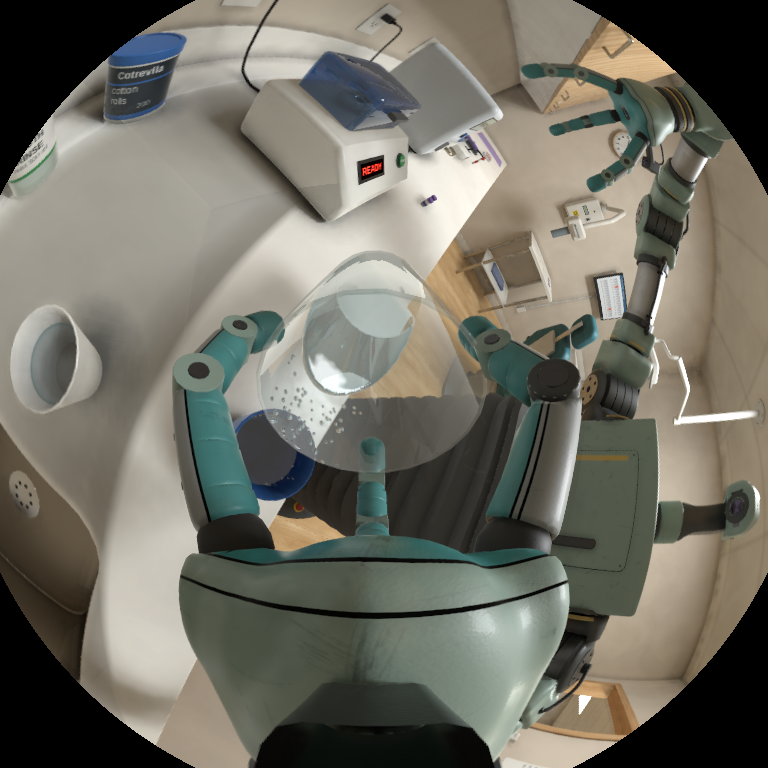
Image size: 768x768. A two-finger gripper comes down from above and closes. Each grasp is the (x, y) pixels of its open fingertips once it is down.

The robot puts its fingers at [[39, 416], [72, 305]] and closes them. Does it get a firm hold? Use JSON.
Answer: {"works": true}

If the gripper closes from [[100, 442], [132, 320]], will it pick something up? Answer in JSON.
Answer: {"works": false, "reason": "misses"}

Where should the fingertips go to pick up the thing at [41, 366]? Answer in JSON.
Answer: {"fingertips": [[63, 424], [87, 313]]}

